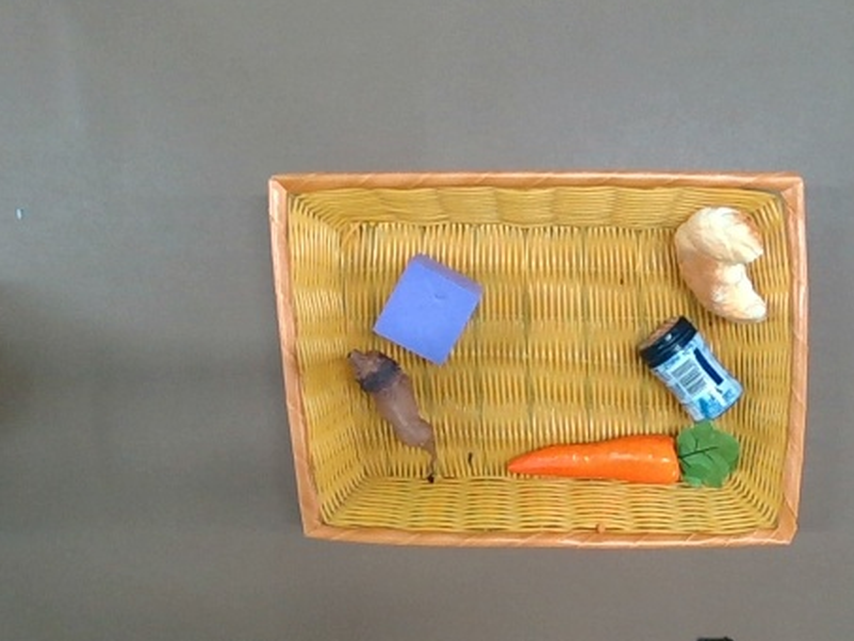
**If every pixel's x were replaced by width minus x, which side would the yellow wicker tray at (568, 249) land on, left or right?**
left

**Would the yellow wicker tray at (568, 249) take up less room on the table than the purple cube at (434, 302)?**
no

**Taking x to grow rightward, would the offset dx = x_centre - x_object for the yellow wicker tray at (568, 249) be positive or negative?**
negative

**Would someone be mistaken to describe the purple cube at (434, 302) as bigger than the yellow wicker tray at (568, 249)?**
yes

